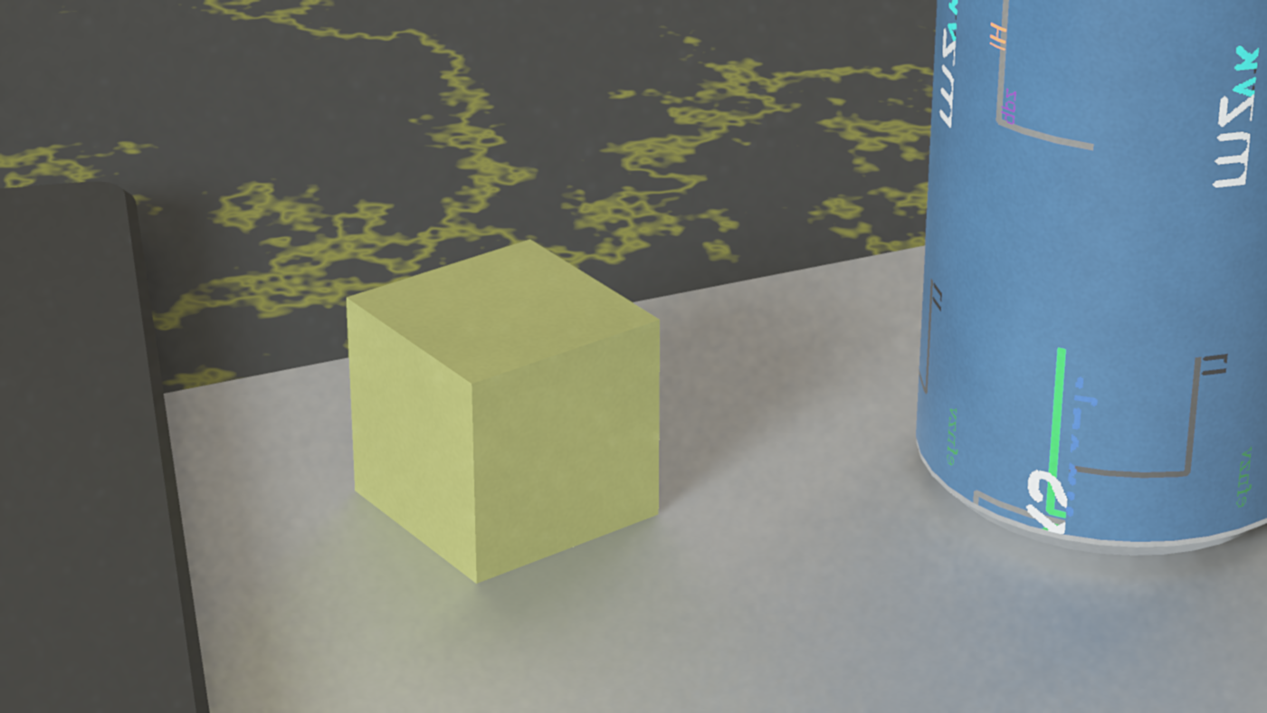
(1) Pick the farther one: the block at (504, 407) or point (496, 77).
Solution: Point (496, 77).
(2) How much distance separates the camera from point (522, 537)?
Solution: 511 millimeters.
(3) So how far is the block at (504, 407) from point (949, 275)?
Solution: 74 millimeters.
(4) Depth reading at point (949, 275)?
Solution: 511 millimeters.
